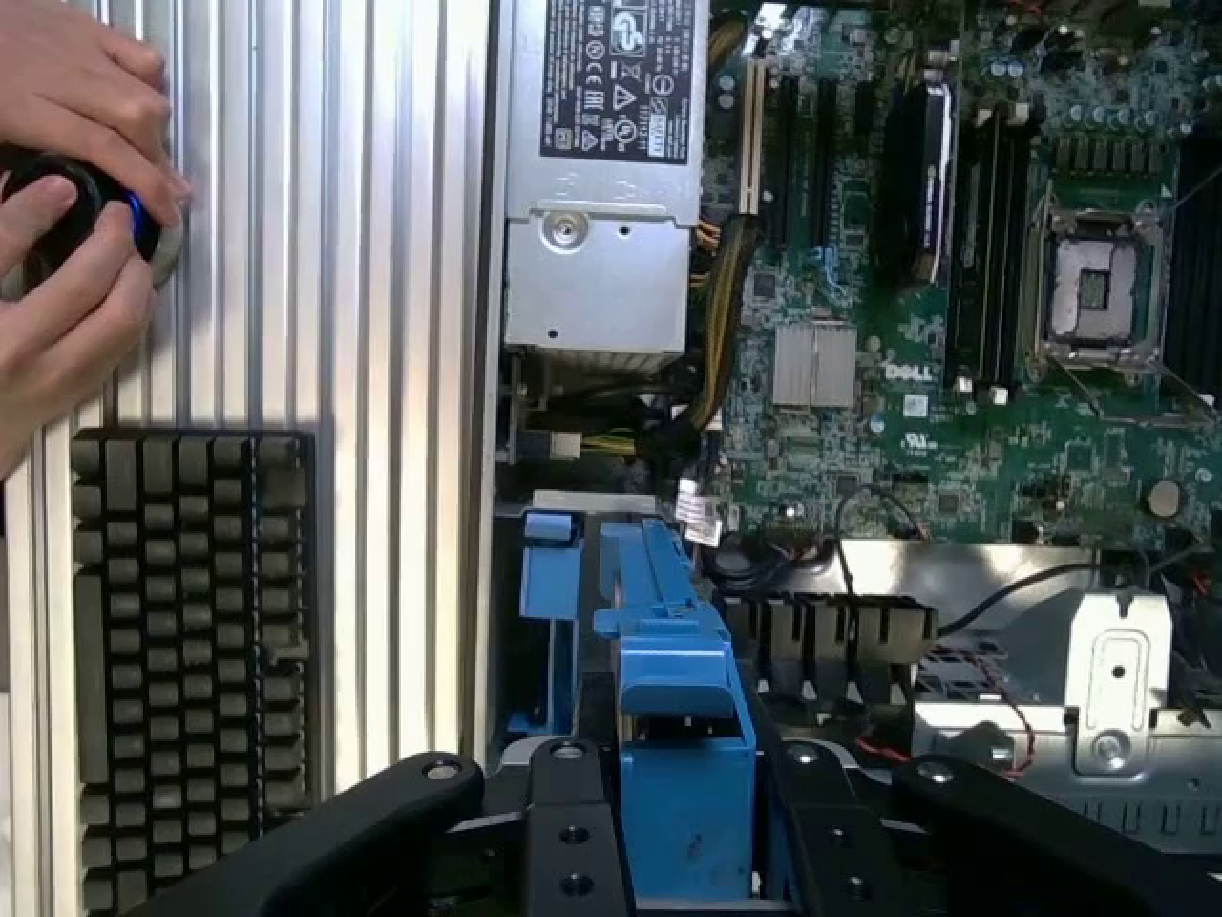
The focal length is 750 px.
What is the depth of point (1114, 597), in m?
0.341
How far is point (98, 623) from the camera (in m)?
0.398
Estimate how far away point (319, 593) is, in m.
0.433
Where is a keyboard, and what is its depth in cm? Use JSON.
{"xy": [193, 539], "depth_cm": 39.4}
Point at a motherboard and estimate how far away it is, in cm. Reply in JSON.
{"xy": [982, 329], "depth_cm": 38.7}
